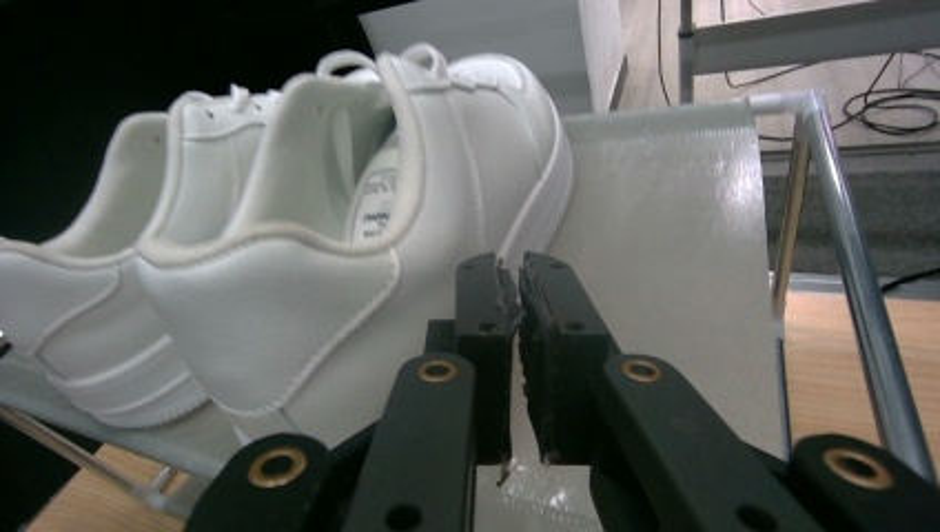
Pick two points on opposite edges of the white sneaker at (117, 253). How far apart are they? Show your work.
Physical size ≈ 14.1 cm
Endpoints: (82, 408), (150, 115)
Size in pixels = √((150 - 82)² + (408 - 115)²) = 301 px
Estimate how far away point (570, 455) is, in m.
0.08
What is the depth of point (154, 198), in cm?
24.6
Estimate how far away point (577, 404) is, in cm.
7.8
